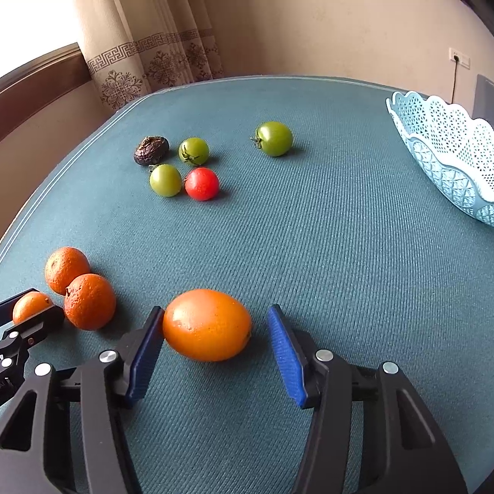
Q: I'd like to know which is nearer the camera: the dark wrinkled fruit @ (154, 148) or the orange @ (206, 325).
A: orange
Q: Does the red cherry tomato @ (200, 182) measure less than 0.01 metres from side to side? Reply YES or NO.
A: NO.
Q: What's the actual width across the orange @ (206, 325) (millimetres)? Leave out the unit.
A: 43
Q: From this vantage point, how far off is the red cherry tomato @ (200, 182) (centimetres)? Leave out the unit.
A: 17.9
